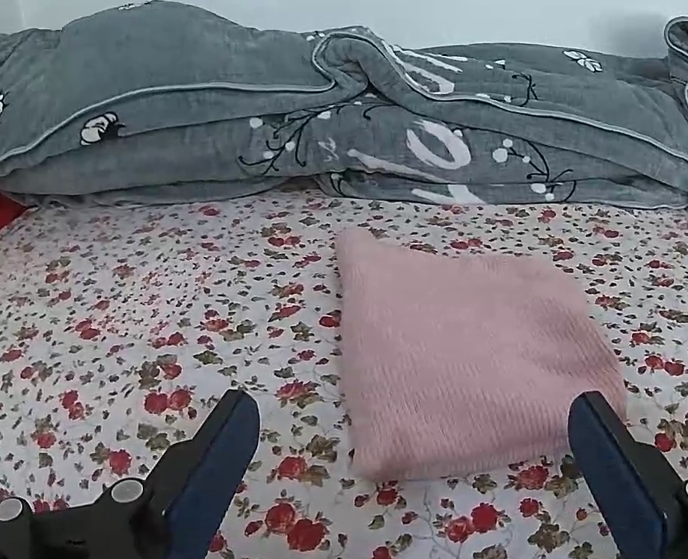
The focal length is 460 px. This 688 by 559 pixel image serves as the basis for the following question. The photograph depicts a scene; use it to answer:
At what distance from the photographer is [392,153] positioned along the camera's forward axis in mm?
627

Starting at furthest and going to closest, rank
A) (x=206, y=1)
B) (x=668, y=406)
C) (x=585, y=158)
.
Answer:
(x=206, y=1) → (x=585, y=158) → (x=668, y=406)

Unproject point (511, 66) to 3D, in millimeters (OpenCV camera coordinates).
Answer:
(299, -396, 746)

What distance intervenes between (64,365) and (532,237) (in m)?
0.569

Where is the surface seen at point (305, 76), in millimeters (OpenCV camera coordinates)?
(-67, -310, 660)

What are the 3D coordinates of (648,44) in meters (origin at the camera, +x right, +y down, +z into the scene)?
(0.672, -0.545, 0.777)

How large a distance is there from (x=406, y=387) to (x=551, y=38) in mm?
881

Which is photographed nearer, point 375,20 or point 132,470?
point 132,470

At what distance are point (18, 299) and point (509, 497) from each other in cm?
58.3

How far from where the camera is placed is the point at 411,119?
631 millimetres

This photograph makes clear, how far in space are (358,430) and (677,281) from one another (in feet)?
1.386

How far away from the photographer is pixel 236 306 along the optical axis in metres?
0.461

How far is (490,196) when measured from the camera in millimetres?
642

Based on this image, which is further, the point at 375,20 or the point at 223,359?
the point at 375,20

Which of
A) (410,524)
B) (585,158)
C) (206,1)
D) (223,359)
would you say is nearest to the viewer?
(410,524)

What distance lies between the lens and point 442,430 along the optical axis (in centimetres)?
26.8

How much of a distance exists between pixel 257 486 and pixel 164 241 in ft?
1.308

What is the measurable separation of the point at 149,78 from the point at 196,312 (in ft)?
1.241

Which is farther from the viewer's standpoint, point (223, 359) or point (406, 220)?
point (406, 220)

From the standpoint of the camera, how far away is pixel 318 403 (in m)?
0.342

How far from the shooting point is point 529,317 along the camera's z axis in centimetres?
33.2

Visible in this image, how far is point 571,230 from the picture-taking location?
577 millimetres

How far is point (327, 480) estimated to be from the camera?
0.942 feet
